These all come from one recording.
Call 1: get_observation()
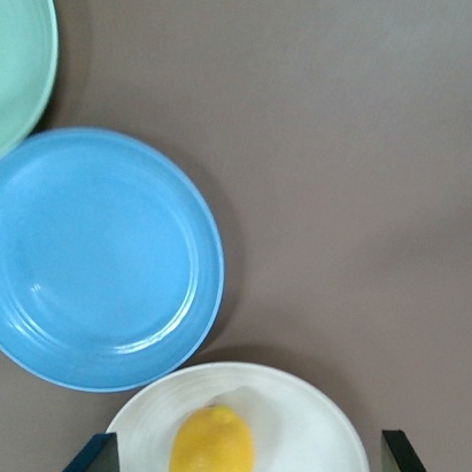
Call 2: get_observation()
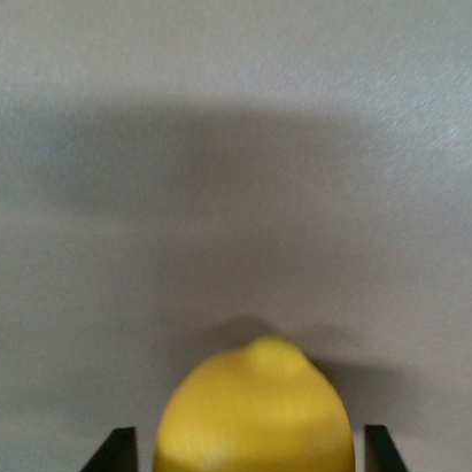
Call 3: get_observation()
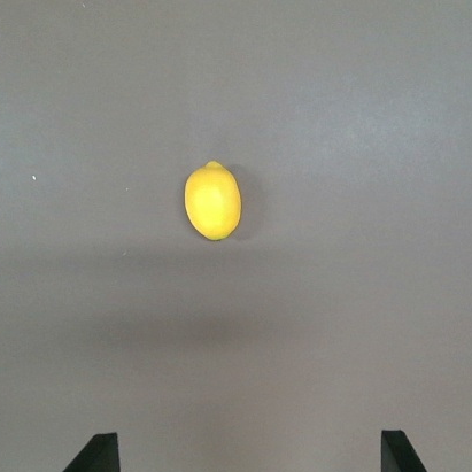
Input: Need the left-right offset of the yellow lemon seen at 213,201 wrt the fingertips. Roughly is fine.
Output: 61 mm left
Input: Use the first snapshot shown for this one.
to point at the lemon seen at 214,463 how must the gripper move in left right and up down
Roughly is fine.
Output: 34 mm left, 87 mm down
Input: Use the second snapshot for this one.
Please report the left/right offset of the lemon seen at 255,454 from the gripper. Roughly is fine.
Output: 4 mm right
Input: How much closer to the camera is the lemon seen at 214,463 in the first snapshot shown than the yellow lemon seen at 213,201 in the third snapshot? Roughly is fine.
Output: 193 mm
